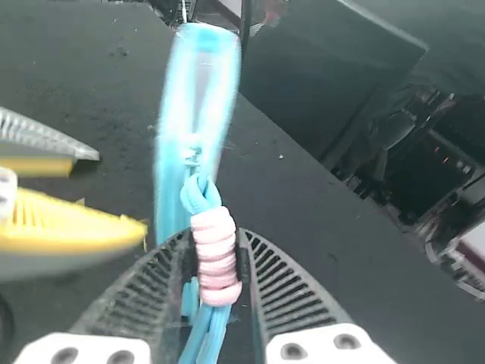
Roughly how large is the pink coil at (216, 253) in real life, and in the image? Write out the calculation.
Physical size ≈ 3.5 cm
Edge pixels: (211, 209), (223, 305)
Size in pixels = √((223 − 211)² + (305 − 209)²) = 97 px
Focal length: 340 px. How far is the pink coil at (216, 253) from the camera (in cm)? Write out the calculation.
Depth = focal length × physical size ÷ size in pixels = 340 × 3.5 ÷ 97 = 12.3 cm
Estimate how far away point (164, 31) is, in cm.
64.9
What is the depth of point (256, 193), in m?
0.443
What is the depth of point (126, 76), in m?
0.517
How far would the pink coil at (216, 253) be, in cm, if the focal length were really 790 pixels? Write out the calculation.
Depth = focal length × physical size ÷ size in pixels = 790 × 3.5 ÷ 97 = 28.5 cm
